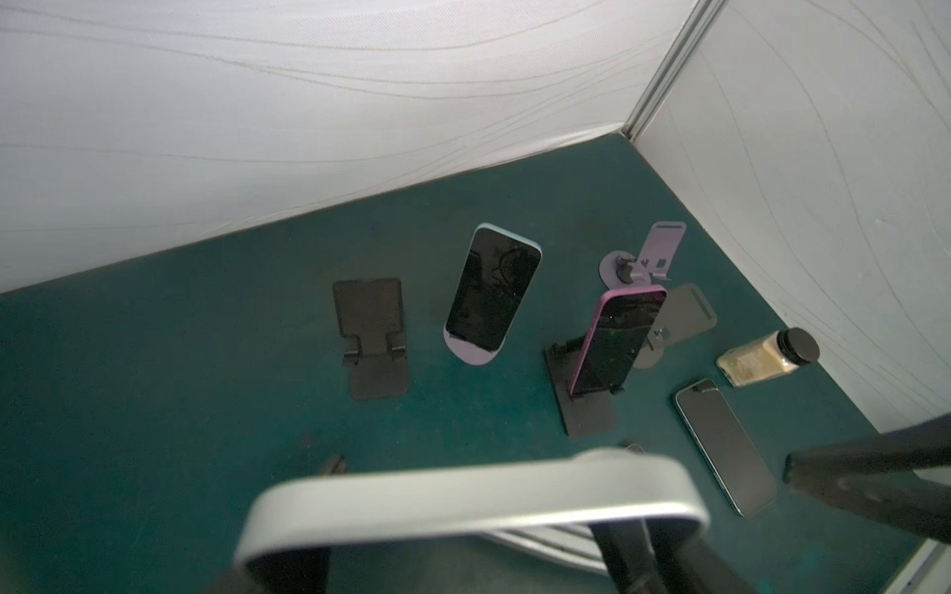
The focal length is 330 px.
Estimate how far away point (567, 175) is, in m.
0.631
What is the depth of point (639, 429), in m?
0.437
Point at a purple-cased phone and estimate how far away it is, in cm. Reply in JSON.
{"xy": [612, 339], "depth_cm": 34.8}
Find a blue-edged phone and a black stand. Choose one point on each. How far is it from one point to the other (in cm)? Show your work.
Blue-edged phone: at (492, 287), depth ≈ 35.8 cm
Black stand: at (370, 334), depth ≈ 37.2 cm
Offset across the image ≈ 14.3 cm
Depth offset = 37.2 − 35.8 = 1.4 cm
Total distance = √(offset across the image² + depth offset²) = √(14.3² + 1.4²) = 14.4 cm
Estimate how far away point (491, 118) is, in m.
0.545
